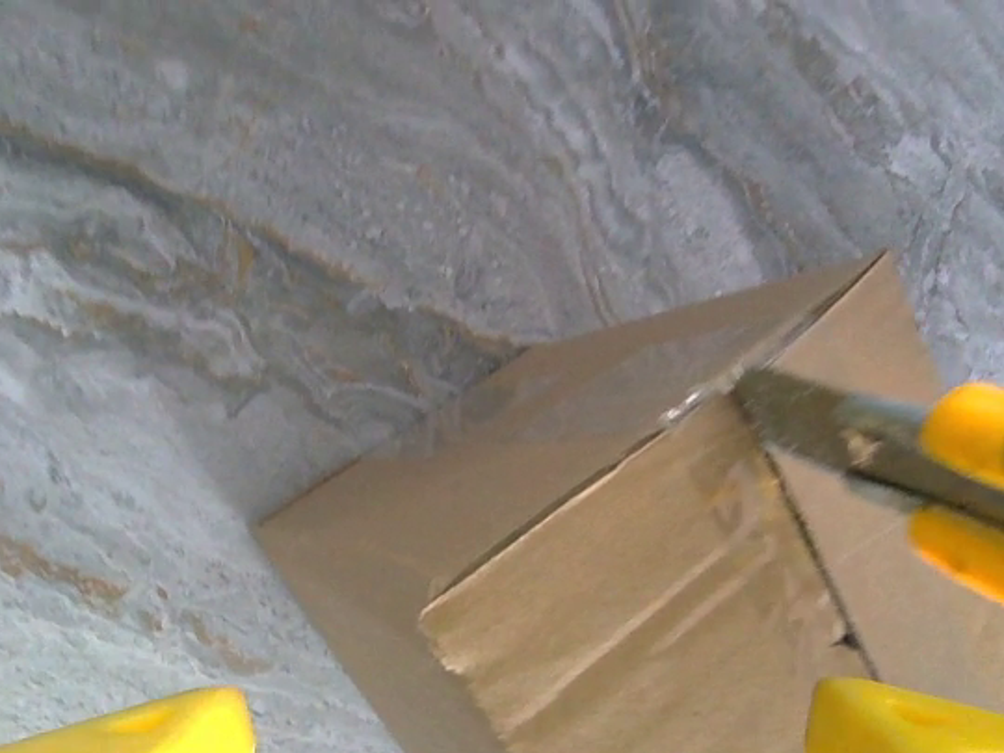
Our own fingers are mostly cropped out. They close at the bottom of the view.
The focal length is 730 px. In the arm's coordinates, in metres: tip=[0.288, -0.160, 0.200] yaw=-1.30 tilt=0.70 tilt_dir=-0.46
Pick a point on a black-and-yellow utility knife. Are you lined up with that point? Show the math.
Black-and-yellow utility knife: pixel (991, 469)
Where the gripper would land if lowered straight down: (451, 680)
Gap right in the picture: about 0.051 m
Gap up in the picture: about 0.031 m
Picture right, in the arm's axes = (cos(yaw), sin(yaw)) = (cos(-1.30), sin(-1.30)) = (0.267, -0.964)
Picture up, in the arm's axes = (-sin(yaw), cos(yaw)) = (0.964, 0.267)
Move = gap right * picture right + gap up * picture up = 0.051 * (0.267, -0.964) + 0.031 * (0.964, 0.267) = (0.044, -0.041) m
Goal = tip + move = (0.288, -0.160) + (0.044, -0.041) = (0.332, -0.201) m
Length of the move = sqrt(0.044^2 + (-0.041)^2) = 0.060 m
Lined up (within 0.02 m)? 0.060 >= 0.02, so no
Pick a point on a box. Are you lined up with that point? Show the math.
Box: pixel (590, 603)
Where the gripper would land if lowered straight down: (451, 680)
Gap right in the picture: about 0.025 m
Gap up in the picture: about 0.010 m
Picture right, in the arm's axes = (cos(yaw), sin(yaw)) = (cos(-1.30), sin(-1.30)) = (0.267, -0.964)
Picture up, in the arm's axes = (-sin(yaw), cos(yaw)) = (0.964, 0.267)
Move = gap right * picture right + gap up * picture up = 0.025 * (0.267, -0.964) + 0.010 * (0.964, 0.267) = (0.016, -0.021) m
Goal = tip + move = (0.288, -0.160) + (0.016, -0.021) = (0.304, -0.181) m
Length of the move = sqrt(0.016^2 + (-0.021)^2) = 0.026 m
Lined up (within 0.02 m)? 0.026 >= 0.02, so no
